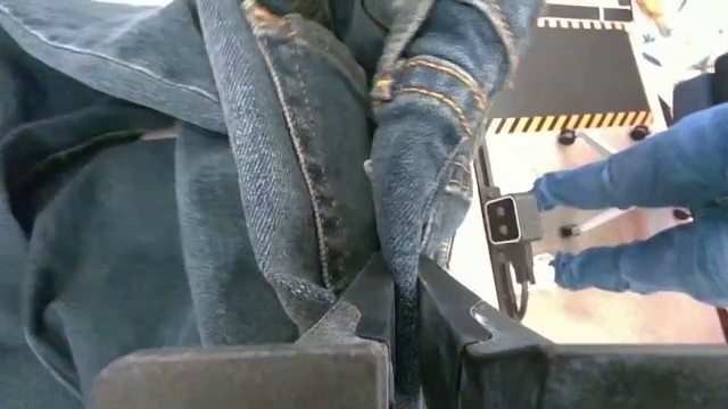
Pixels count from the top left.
As for point (438, 373) and point (612, 317), the farther away is point (612, 317).
As far as I can tell, the jeans at (406, 300) are 9 cm from the camera.
The straight-line distance between point (603, 77) and the jeans at (406, 300) is 193 cm.
